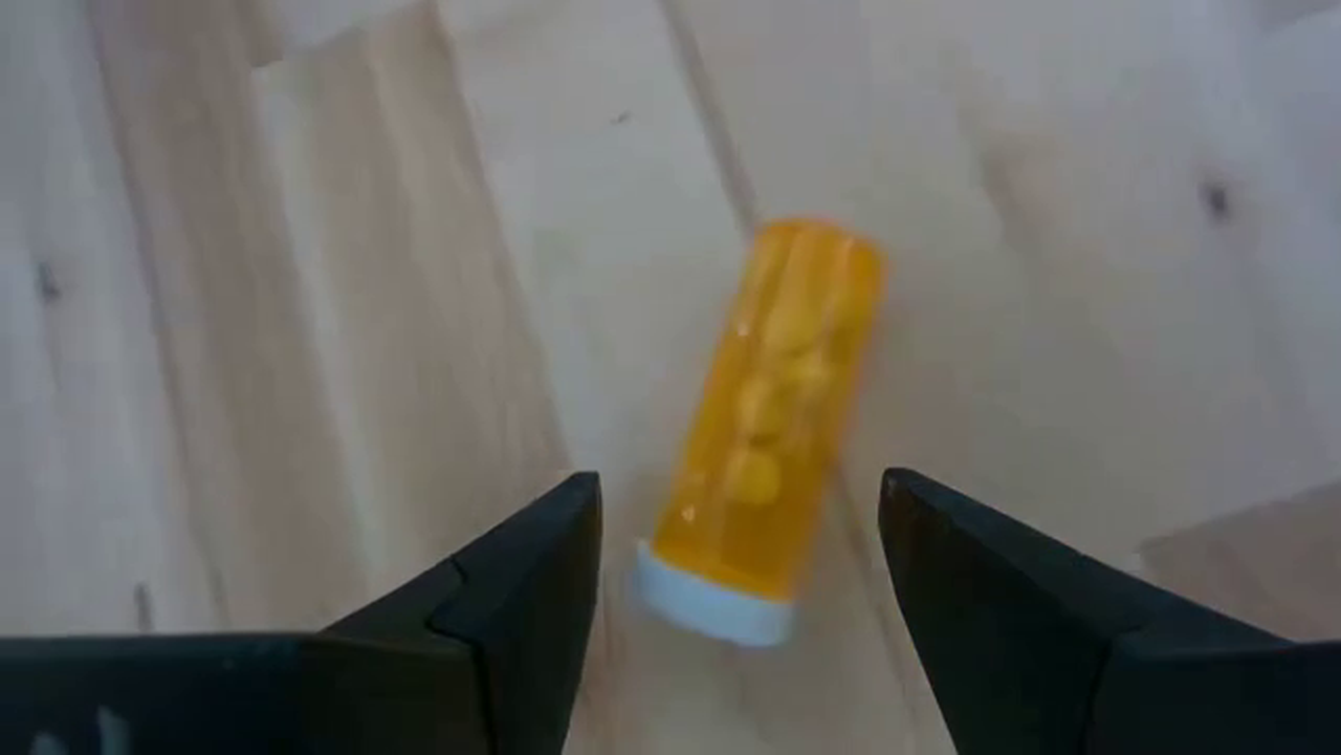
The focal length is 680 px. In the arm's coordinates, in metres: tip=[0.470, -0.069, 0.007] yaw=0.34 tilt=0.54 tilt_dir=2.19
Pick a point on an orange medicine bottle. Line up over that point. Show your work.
Orange medicine bottle: at (765, 410)
Where the gripper would land: (739, 502)
Offset right in the picture ≈ 0.005 m
Offset up in the picture ≈ 0.015 m
Picture right, in the arm's axes = (cos(yaw), sin(yaw)) = (cos(0.34), sin(0.34)) = (0.943, 0.333)
Picture up, in the arm's axes = (-sin(yaw), cos(yaw)) = (-0.333, 0.943)
Move = offset right · picture right + offset up · picture up = 0.005 · (0.943, 0.333) + 0.015 · (-0.333, 0.943) = (0.000, 0.016) m
New position = tip + move = (0.470, -0.069) + (0.000, 0.016) = (0.470, -0.053) m
Length of the move = √(0.000² + 0.016²) = 0.016 m
Lined up to begin with (within 0.02 m)? 0.016 < 0.02, so yes
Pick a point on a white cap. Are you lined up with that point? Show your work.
White cap: at (713, 598)
Where the gripper would land: (739, 502)
Offset right in the picture ≈ -0.003 m
Offset up in the picture ≈ -0.015 m
Picture right, in the arm's axes = (cos(yaw), sin(yaw)) = (cos(0.34), sin(0.34)) = (0.943, 0.333)
Picture up, in the arm's axes = (-sin(yaw), cos(yaw)) = (-0.333, 0.943)
Move = offset right · picture right + offset up · picture up = -0.003 · (0.943, 0.333) + (-0.015) · (-0.333, 0.943) = (0.002, -0.015) m
New position = tip + move = (0.470, -0.069) + (0.002, -0.015) = (0.472, -0.084) m
Length of the move = √(0.002² + (-0.015)²) = 0.015 m
Lined up (within 0.02 m)? 0.015 < 0.02, so yes
